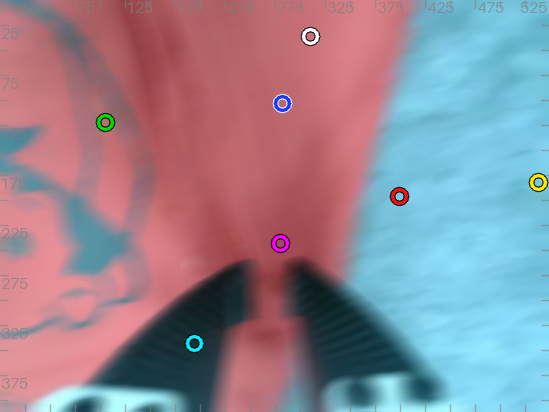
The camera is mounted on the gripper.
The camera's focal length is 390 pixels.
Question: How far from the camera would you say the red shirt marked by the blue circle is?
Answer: 122 mm

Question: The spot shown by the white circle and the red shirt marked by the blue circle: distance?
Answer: 21 mm

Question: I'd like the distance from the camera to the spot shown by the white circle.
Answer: 114 mm

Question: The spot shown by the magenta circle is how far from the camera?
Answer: 133 mm

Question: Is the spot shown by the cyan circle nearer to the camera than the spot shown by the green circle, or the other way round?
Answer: the spot shown by the cyan circle

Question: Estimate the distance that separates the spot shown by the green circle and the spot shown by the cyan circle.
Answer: 79 mm

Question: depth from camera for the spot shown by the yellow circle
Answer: 127 mm

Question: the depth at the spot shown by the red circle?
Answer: 133 mm

